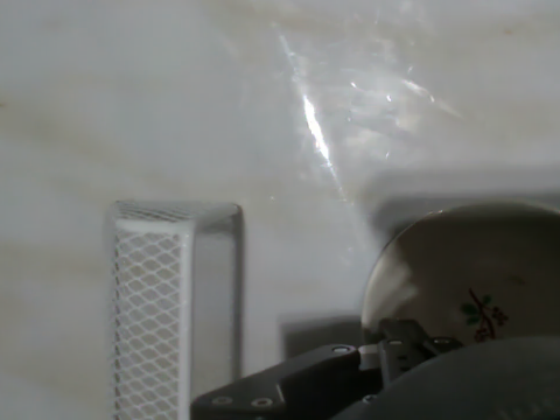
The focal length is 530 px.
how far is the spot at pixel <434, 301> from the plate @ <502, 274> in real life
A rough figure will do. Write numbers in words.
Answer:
Three centimetres.
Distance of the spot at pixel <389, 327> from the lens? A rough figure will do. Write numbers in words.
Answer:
Sixteen centimetres.
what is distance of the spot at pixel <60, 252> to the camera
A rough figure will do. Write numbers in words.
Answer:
Twenty-five centimetres.
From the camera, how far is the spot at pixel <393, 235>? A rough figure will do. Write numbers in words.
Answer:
Twenty-two centimetres.
